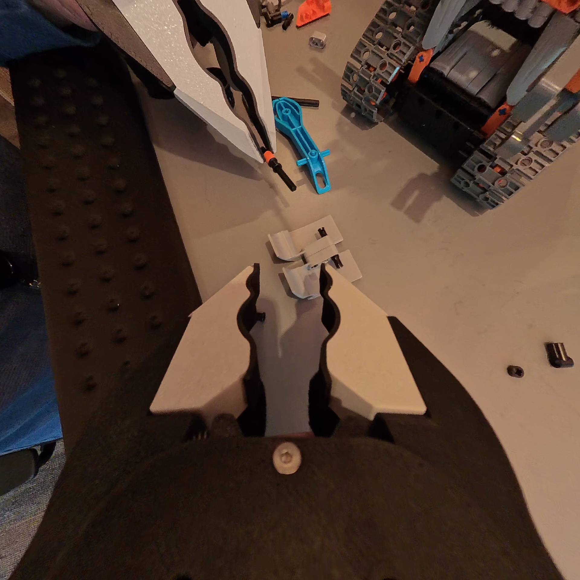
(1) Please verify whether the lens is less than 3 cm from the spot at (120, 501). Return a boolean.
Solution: False
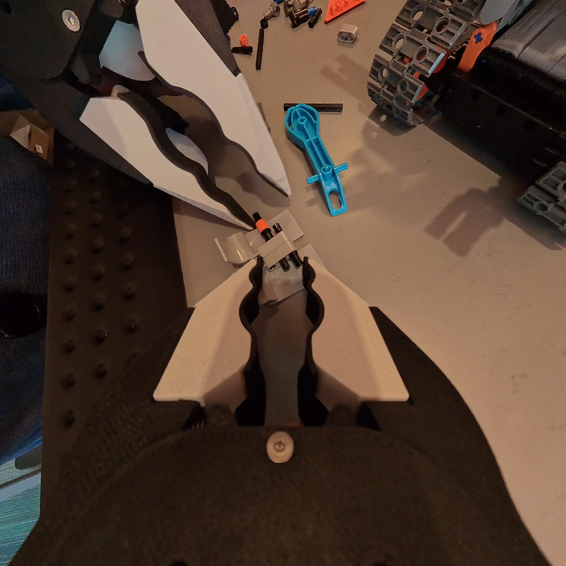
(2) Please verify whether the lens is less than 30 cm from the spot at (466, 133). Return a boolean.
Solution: True
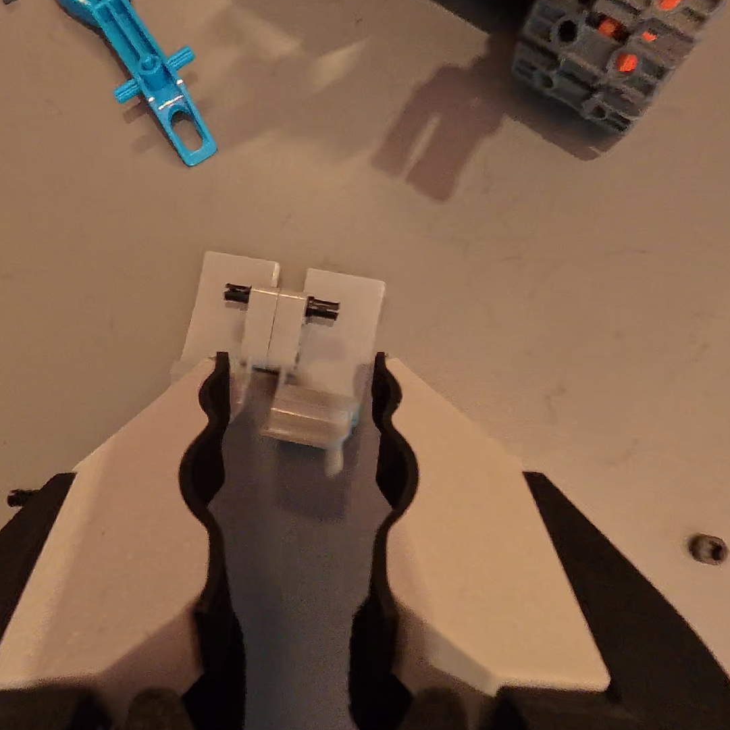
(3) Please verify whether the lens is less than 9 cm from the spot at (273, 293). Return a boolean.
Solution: False
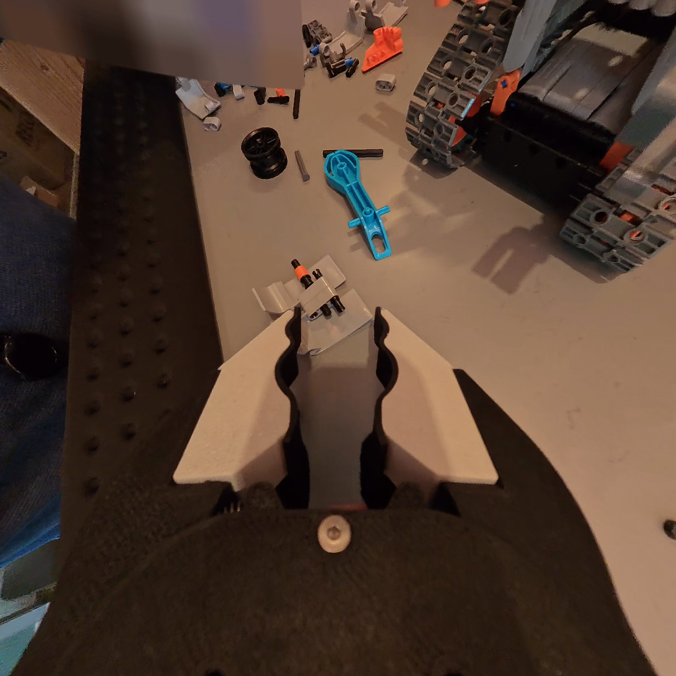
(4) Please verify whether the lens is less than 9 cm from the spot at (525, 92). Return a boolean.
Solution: False
